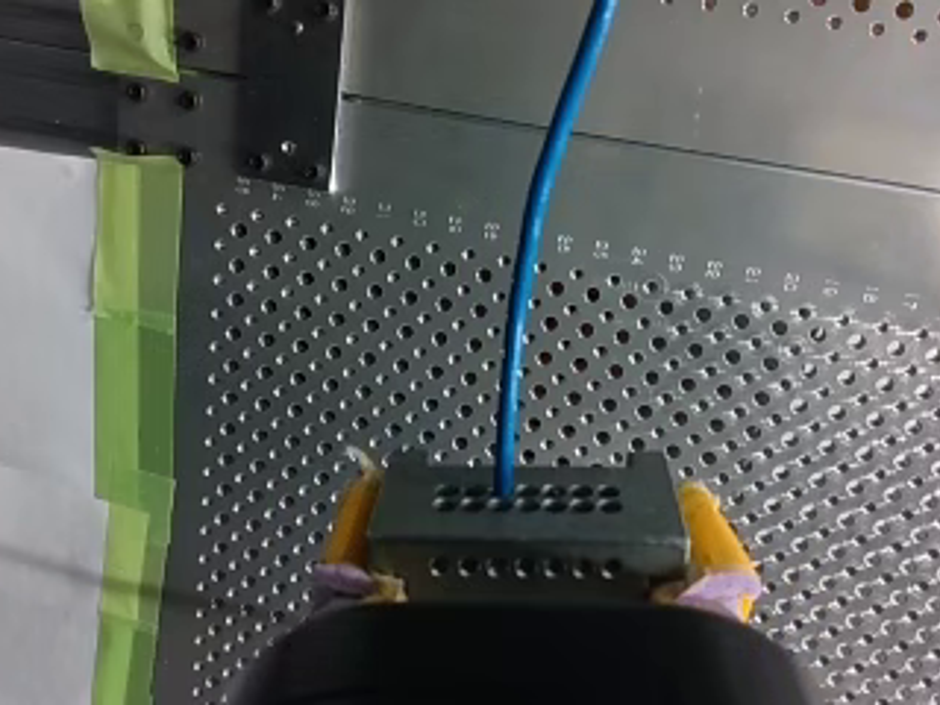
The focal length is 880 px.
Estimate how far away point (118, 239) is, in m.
0.504
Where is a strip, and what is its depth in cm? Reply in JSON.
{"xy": [139, 180], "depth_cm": 49.2}
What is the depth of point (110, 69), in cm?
47.7
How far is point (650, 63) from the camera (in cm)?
43.8
